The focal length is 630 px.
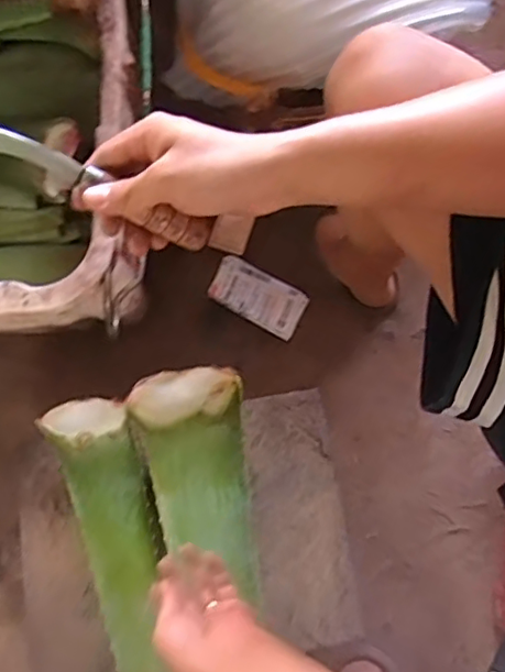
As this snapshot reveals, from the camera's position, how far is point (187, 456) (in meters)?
0.754

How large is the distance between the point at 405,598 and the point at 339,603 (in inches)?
4.40

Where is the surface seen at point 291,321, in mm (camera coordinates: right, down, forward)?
(58, -25, 946)

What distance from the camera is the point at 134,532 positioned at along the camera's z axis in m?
0.785

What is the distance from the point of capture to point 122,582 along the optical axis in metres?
0.776

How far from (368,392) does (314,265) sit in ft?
0.659

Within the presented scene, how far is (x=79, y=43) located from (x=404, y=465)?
2.417ft

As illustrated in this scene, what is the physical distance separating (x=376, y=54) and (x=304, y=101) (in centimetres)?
44.0

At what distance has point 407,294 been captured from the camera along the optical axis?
0.935 meters

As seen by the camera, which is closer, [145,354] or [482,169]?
[482,169]

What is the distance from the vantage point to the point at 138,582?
78.0 cm

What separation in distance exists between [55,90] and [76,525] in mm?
543

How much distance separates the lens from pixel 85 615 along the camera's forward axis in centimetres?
78.7

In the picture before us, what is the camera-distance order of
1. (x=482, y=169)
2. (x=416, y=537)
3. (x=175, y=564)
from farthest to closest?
(x=416, y=537) → (x=175, y=564) → (x=482, y=169)

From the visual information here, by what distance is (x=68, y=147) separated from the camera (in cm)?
76.2

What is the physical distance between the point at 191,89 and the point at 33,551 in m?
0.661

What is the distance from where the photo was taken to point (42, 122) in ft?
2.546

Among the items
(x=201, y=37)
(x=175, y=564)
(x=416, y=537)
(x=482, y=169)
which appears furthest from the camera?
(x=416, y=537)

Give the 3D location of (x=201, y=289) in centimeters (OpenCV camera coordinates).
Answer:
(-7.5, -7.2, 94.0)

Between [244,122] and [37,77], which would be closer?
[37,77]

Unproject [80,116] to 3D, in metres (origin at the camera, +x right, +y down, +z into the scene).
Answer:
(-0.222, -0.287, 0.803)

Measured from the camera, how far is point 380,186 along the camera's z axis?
0.408 m

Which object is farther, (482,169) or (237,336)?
(237,336)
